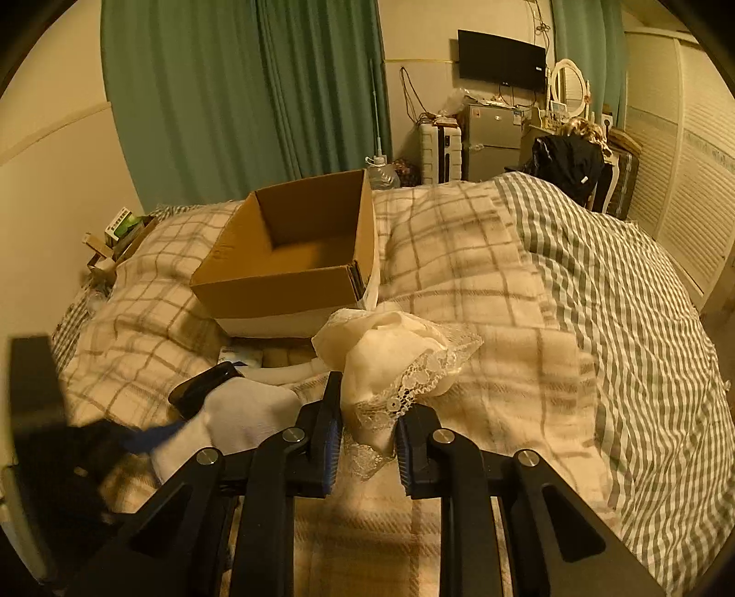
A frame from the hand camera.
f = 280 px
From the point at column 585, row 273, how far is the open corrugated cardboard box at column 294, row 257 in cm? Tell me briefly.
It's about 42.7cm.

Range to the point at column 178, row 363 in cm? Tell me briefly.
It's roughly 27.0cm from the lens.

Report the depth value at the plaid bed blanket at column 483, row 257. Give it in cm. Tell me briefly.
I'd estimate 31.4cm.

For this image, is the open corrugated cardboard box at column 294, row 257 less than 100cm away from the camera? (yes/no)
Yes

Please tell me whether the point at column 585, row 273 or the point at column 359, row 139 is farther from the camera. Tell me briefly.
The point at column 359, row 139 is further.

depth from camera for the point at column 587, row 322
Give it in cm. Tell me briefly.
Depth: 22.8cm.

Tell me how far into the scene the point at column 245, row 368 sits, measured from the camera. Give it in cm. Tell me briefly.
It's 27.4cm away.

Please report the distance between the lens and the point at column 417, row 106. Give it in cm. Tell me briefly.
178.0cm.

